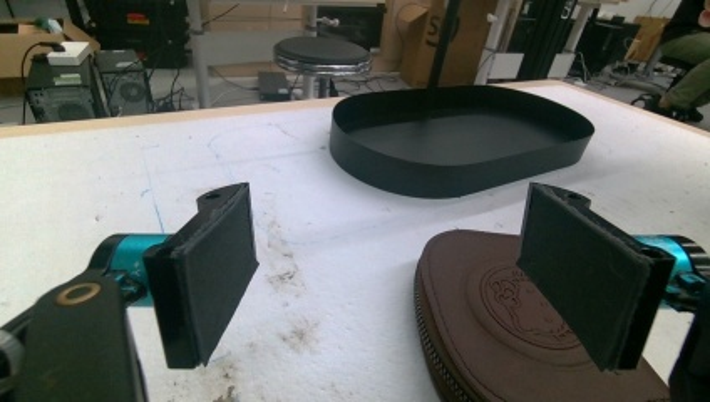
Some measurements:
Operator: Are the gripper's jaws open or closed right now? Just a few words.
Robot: Open, with a wide gap.
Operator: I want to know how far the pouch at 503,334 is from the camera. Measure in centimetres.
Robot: 15.1 cm
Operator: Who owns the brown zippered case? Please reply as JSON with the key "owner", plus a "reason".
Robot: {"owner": null, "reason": "The photo doesn't show who the case belongs to."}
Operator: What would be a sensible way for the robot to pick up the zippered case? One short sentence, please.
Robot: Grip it gently by its sides and lift slowly, taking care not to snag the zipper.
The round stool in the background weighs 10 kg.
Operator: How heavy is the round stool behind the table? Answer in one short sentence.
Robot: The round stool weighs 10 kg.
